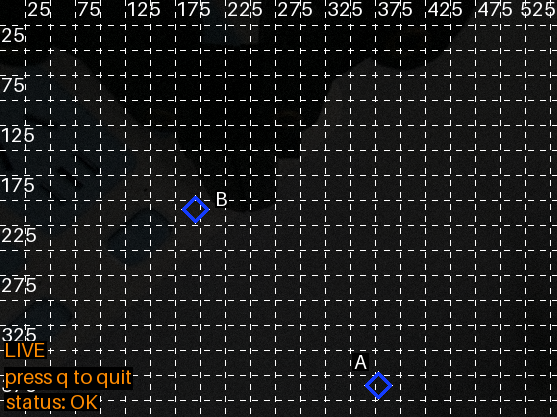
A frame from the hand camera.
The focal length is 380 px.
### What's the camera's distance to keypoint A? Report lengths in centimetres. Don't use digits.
Twenty-one centimetres

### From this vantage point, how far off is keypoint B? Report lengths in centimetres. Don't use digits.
Eleven centimetres

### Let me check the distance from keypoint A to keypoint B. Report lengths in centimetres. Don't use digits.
Sixteen centimetres

